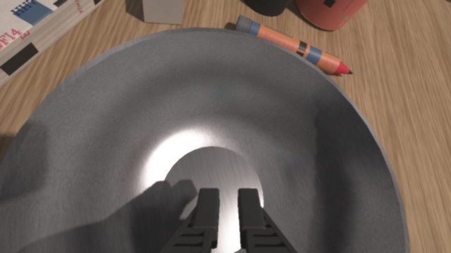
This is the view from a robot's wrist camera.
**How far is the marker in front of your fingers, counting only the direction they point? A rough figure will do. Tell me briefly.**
About 13 centimetres along the axis.

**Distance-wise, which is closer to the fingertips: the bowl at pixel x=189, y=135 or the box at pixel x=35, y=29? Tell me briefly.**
The nearer one: the bowl.

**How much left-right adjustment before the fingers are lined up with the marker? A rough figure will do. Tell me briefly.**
Close to 6 centimetres right.

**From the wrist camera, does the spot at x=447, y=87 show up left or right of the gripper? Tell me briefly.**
The spot at x=447, y=87? right.

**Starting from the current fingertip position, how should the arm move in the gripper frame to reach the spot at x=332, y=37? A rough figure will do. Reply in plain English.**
12 centimetres right, 8 centimetres up and 19 centimetres forward in the hand's frame.

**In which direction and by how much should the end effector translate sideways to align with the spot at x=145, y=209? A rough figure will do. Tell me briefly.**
Around 5 centimetres left.

